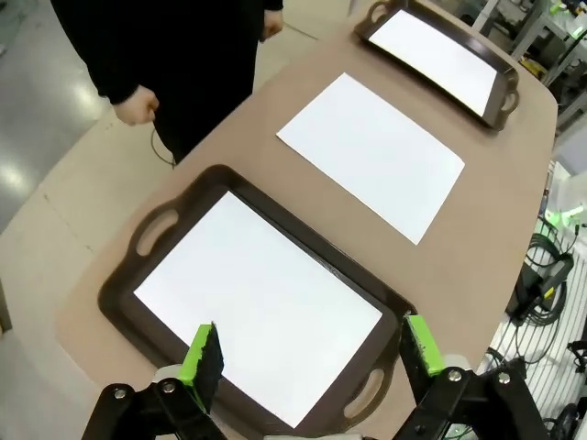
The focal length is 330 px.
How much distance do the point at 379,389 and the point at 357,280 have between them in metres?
0.162

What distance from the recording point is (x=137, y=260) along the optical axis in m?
0.447

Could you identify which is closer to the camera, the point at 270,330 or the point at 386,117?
the point at 270,330

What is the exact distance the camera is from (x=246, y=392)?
0.414m

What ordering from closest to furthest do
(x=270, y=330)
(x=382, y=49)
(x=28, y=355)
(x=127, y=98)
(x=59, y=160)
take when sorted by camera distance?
(x=270, y=330) < (x=127, y=98) < (x=382, y=49) < (x=28, y=355) < (x=59, y=160)

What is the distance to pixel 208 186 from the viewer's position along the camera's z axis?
19.45 inches

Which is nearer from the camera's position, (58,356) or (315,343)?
(315,343)

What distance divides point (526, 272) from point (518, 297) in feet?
0.239

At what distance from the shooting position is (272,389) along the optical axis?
42.0 centimetres

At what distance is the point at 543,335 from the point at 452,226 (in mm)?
455

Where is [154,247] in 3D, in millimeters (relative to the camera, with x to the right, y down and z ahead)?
(-206, 35, 465)

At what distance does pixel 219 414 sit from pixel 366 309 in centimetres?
26.0

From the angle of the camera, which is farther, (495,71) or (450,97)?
(495,71)

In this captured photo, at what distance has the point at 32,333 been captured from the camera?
1.114 metres

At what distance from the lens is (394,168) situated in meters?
0.555

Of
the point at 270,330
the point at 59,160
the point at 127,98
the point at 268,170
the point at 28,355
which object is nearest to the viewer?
the point at 270,330

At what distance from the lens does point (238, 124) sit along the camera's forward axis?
0.548 m

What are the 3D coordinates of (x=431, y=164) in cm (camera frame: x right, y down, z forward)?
(25.4, -10.8, 56.7)

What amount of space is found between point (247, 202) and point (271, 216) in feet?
0.146

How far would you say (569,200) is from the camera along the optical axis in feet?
2.280

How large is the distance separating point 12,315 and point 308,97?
1.604 metres

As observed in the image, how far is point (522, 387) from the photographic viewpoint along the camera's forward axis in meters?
0.075

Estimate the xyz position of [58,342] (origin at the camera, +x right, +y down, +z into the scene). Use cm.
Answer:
(-36.9, 18.7, 40.6)
